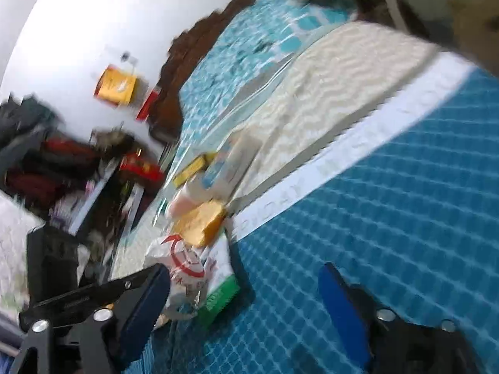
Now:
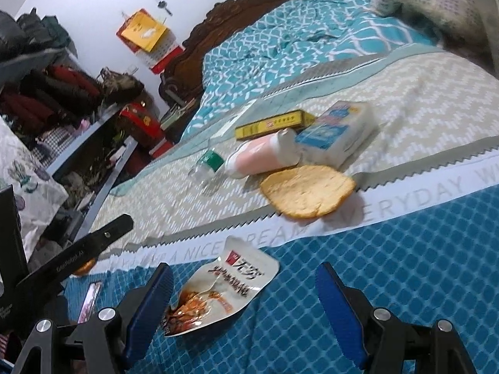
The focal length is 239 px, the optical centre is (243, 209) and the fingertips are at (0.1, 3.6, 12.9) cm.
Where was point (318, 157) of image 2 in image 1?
[210, 194]
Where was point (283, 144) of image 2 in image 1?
[192, 189]
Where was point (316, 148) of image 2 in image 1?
[206, 188]
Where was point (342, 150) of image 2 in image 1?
[226, 182]
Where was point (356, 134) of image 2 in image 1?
[236, 163]
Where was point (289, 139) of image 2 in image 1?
[196, 183]
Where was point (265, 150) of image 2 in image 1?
[181, 198]
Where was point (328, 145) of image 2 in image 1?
[211, 183]
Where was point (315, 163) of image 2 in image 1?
[210, 199]
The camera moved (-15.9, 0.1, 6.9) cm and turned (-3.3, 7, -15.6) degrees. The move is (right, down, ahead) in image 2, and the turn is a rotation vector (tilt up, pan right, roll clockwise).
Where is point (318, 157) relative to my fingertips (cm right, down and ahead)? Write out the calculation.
Match in image 1: (210, 194)
Lens distortion: small
With the camera's turn undone = (210, 194) rotated by (3.3, -7, 15.6) degrees = (187, 167)
Shift in x = 187 - 318 = -131 px
Pixels from centre = 187 - 243 = -56 px
Depth = (focal length × move right - pixels from centre × move ahead) / shift = (239 × (-15.9) - (-56) × 6.9) / (-131) = (-3800.1 - (-386.4)) / (-131) = -3413.7 / (-131) = 26.1 cm
Right of the camera ≈ 8.6 cm
Down from the camera ≈ -5.9 cm
From the fingertips = (right, down, depth) - fingertips = (8.6, -5.9, 26.1) - (0.1, 3.6, 12.9) = (8.5, -9.5, 13.2) cm
Between the fingers? no
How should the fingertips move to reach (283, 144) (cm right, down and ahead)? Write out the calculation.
Match in image 1: (192, 189)
Lens distortion: small
With the camera's turn undone = (192, 189) rotated by (3.3, -7, 15.6) degrees = (170, 157)
Shift in x = 170 - 283 = -113 px
Pixels from centre = 170 - 243 = -73 px
Depth = (focal length × move right - pixels from centre × move ahead) / shift = (239 × (-15.9) - (-73) × 6.9) / (-113) = (-3800.1 - (-503.7)) / (-113) = -3296.4 / (-113) = 29.2 cm
Right of the camera ≈ 5.1 cm
Down from the camera ≈ -8.2 cm
From the fingertips = (right, down, depth) - fingertips = (5.1, -8.2, 29.2) - (0.1, 3.6, 12.9) = (5.0, -11.8, 16.3) cm
Between the fingers? no
